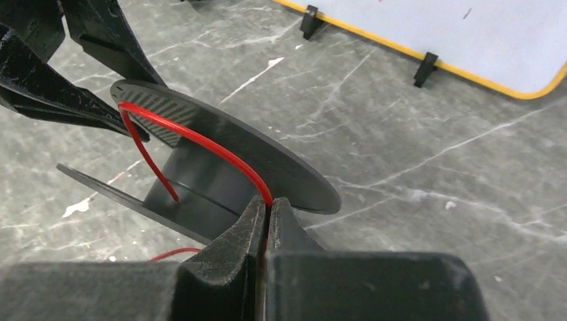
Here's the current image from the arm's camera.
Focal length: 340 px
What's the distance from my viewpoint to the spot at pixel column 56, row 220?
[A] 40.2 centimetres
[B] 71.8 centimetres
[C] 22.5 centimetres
A
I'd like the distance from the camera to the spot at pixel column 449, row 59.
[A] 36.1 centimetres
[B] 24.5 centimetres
A
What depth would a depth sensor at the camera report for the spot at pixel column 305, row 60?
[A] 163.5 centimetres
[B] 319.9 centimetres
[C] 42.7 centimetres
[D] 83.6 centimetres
C
